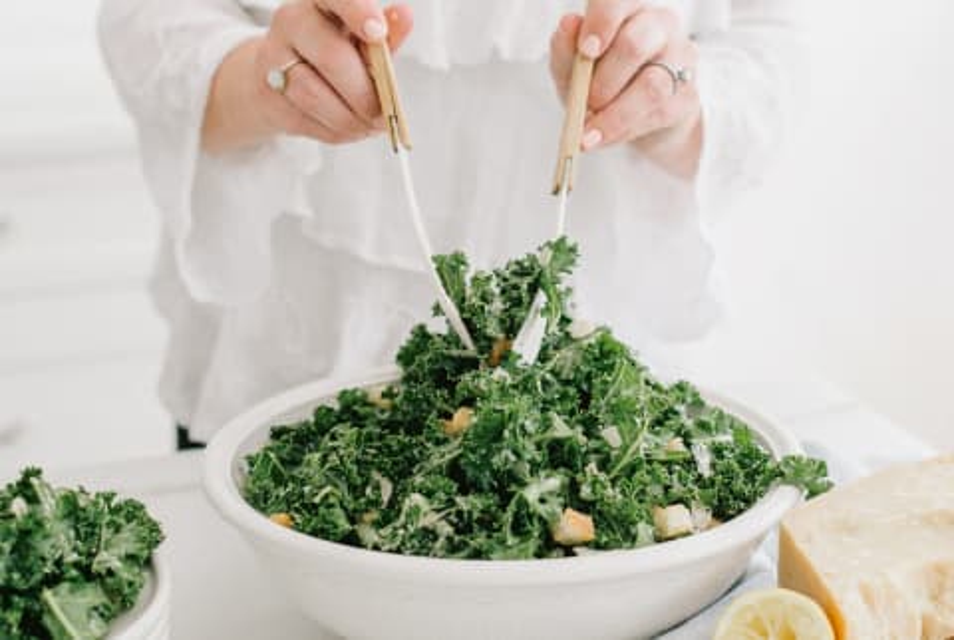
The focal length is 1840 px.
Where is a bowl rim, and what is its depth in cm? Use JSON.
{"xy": [479, 571], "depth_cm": 99.3}
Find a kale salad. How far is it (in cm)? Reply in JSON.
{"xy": [515, 442], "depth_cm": 104.4}
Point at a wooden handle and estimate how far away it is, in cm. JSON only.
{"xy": [573, 122], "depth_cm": 119.0}
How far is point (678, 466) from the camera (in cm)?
111.3
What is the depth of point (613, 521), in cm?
104.0
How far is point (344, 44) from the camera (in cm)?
121.7
